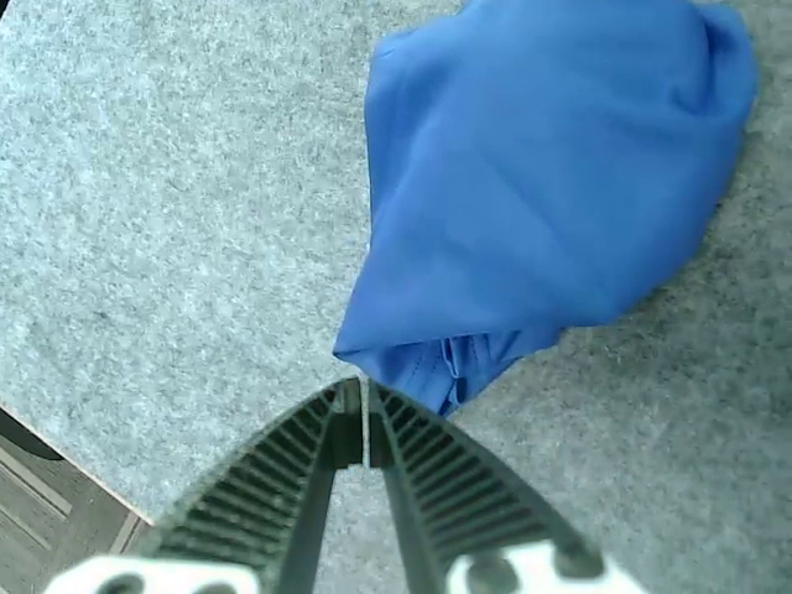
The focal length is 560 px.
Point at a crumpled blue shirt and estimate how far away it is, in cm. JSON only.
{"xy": [543, 185], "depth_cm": 19.1}
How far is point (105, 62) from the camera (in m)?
0.315
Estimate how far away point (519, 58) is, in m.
0.187
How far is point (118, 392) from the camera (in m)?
0.298
